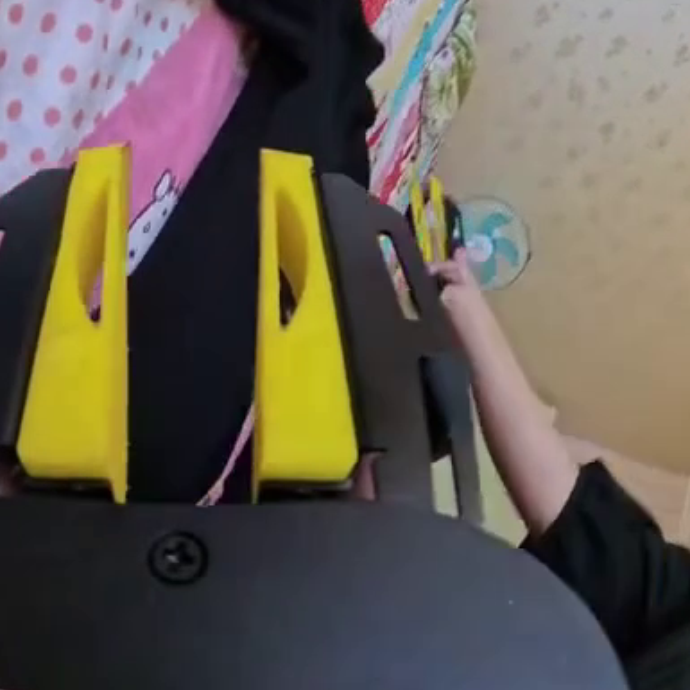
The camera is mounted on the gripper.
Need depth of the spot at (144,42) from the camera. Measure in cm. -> Around 25.3 centimetres.
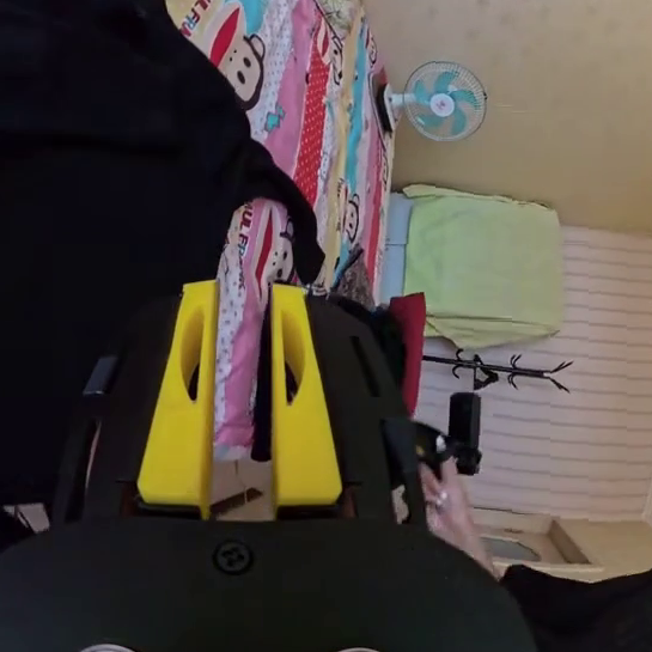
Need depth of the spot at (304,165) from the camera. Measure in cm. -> Around 72.9 centimetres.
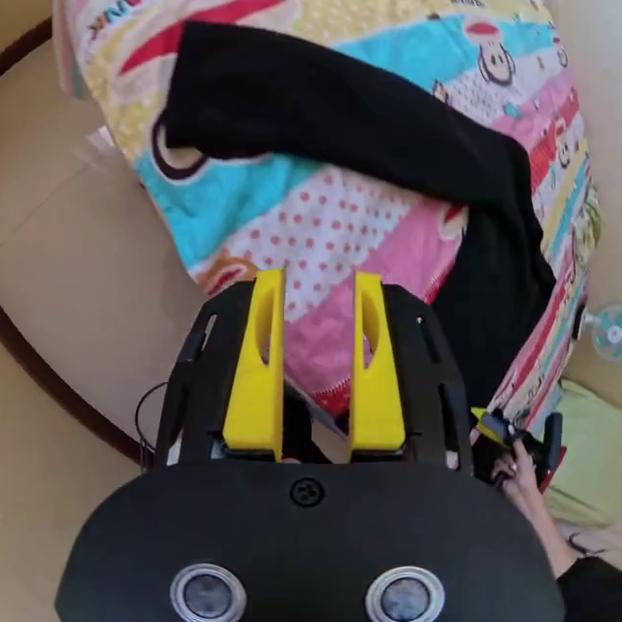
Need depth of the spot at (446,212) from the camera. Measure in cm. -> Around 37.9 centimetres.
